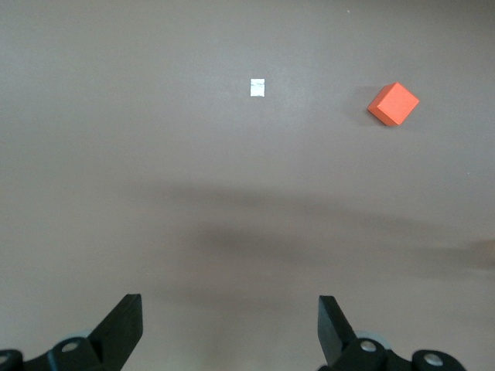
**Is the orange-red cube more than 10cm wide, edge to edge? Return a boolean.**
false

